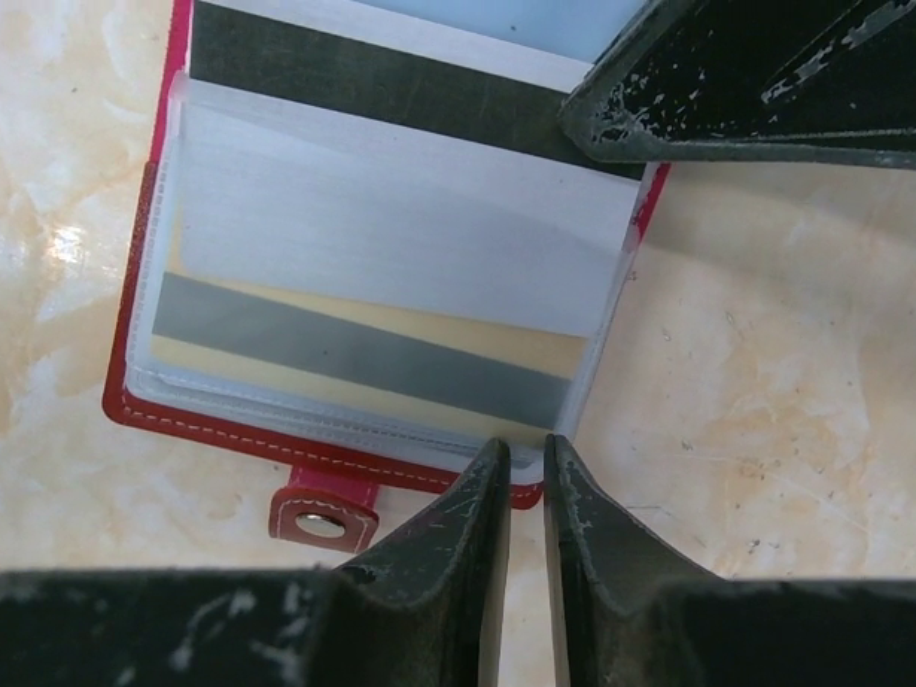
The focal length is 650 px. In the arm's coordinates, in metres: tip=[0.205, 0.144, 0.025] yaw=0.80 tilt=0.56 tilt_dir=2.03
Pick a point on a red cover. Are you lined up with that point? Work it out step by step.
Red cover: pixel (304, 453)
Going straight down, the gripper lands at: (524, 445)
Offset right in the image ≈ -0.050 m
Offset up in the image ≈ -0.001 m
Image right, in the arm's axes = (cos(yaw), sin(yaw)) = (cos(0.80), sin(0.80)) = (0.697, 0.717)
Image up, in the arm's axes = (-sin(yaw), cos(yaw)) = (-0.717, 0.697)
Move = offset right × image right + offset up × image up = -0.050 × (0.697, 0.717) + (-0.001) × (-0.717, 0.697) = (-0.034, -0.037) m
Target = tip + move = (0.205, 0.144) + (-0.034, -0.037) = (0.171, 0.107) m
Length of the move = √((-0.034)² + (-0.037)²) = 0.050 m
Lined up (within 0.02 m)? 0.050 ≥ 0.02, so no
